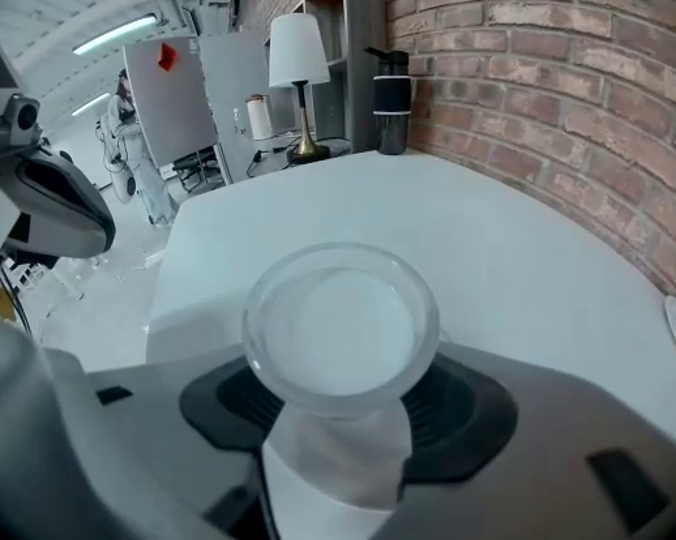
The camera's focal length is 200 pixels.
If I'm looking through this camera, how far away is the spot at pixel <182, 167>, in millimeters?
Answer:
Roughly 2187 millimeters.
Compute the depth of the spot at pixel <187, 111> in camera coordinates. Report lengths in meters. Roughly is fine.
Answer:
Around 0.89 meters.
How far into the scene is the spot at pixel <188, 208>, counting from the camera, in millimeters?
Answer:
Its depth is about 314 millimeters.
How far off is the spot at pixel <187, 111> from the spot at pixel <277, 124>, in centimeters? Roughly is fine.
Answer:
They're about 67 centimeters apart.
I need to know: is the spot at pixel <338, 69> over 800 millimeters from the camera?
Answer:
no
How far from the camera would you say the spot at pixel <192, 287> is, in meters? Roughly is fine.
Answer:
Around 0.18 meters.
